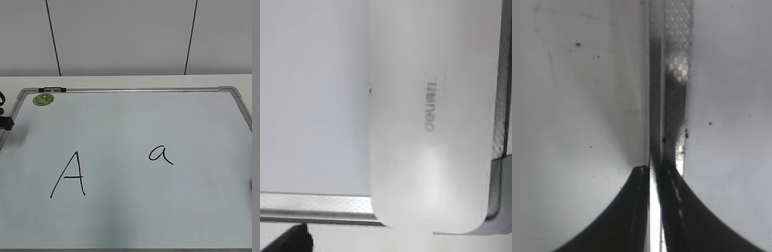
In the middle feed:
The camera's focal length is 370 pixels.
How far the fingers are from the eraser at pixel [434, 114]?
8.7 cm
